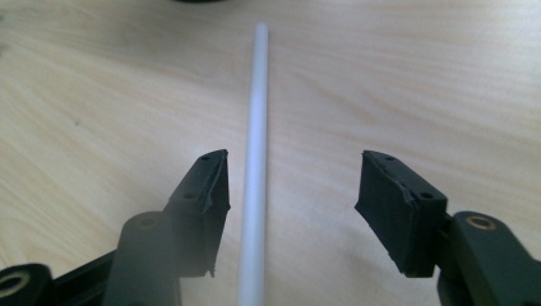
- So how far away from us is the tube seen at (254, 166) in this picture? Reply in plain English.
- The tube seen at (254, 166) sits 16.1 centimeters from the camera.
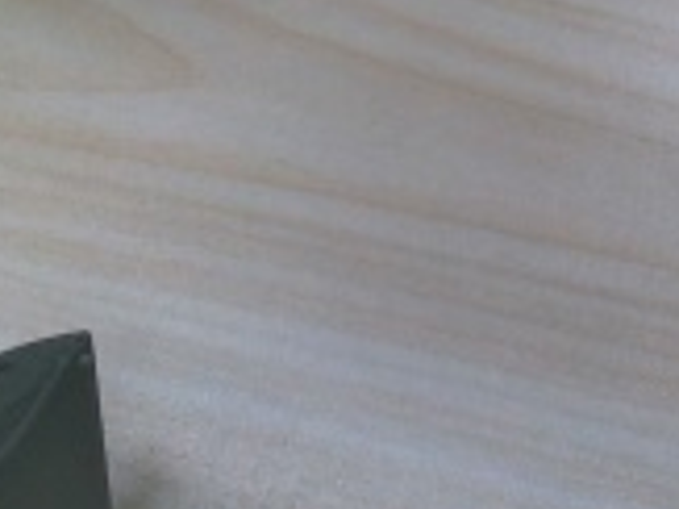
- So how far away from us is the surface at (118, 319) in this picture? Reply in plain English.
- The surface at (118, 319) sits 11.8 centimeters from the camera.
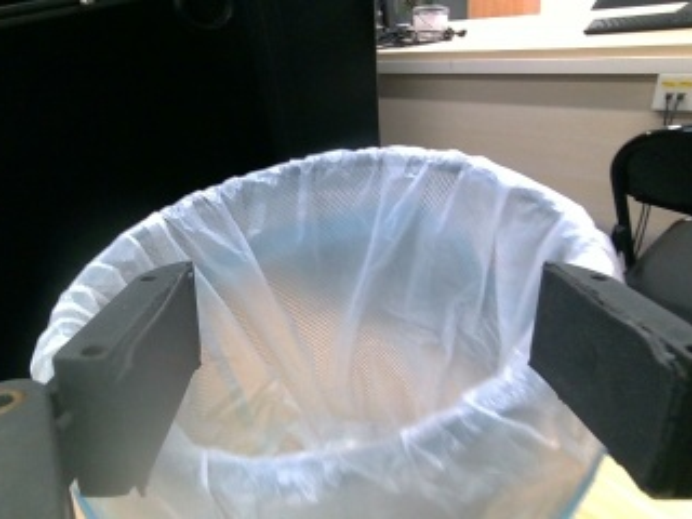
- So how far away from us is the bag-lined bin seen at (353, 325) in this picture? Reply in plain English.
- The bag-lined bin seen at (353, 325) sits 33.8 centimeters from the camera.
